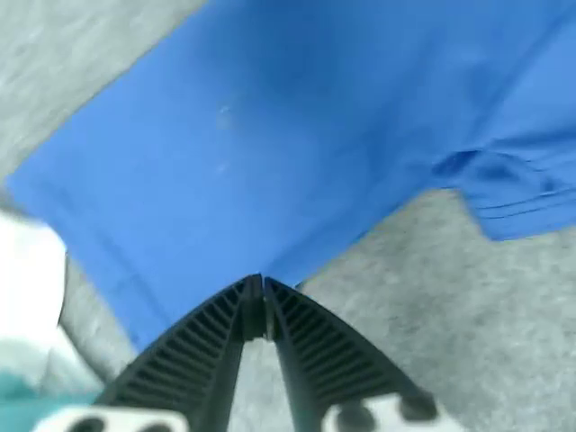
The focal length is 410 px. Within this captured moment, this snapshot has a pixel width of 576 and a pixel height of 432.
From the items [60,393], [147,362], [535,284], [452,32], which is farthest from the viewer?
[60,393]

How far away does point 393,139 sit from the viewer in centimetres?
21.2

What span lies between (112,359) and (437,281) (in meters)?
0.20

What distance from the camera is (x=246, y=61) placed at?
0.21 metres

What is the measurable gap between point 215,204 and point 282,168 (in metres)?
0.04

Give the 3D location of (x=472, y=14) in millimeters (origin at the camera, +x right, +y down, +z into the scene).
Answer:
(91, -99, 200)

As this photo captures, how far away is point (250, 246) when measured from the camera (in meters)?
0.23

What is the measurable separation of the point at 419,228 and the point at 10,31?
24.7cm

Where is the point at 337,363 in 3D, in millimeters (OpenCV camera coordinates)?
(12, 33, 91)

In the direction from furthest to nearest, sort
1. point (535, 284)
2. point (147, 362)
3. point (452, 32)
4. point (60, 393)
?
1. point (60, 393)
2. point (535, 284)
3. point (452, 32)
4. point (147, 362)

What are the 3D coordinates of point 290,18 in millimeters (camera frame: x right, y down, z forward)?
(2, -101, 207)

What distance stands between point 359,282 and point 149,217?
12.5 cm

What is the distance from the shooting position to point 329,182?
219 mm

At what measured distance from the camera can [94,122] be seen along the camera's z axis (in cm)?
22.5

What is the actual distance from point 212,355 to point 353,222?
0.455 ft

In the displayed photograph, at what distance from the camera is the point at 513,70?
20.3cm

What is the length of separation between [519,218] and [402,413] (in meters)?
0.18

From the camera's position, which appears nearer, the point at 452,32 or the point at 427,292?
the point at 452,32

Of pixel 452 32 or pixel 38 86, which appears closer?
pixel 452 32

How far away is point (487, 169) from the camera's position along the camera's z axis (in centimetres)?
21.0

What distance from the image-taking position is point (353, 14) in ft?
0.67

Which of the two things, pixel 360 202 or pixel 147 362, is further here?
pixel 360 202

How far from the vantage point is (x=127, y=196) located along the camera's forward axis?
0.23 m
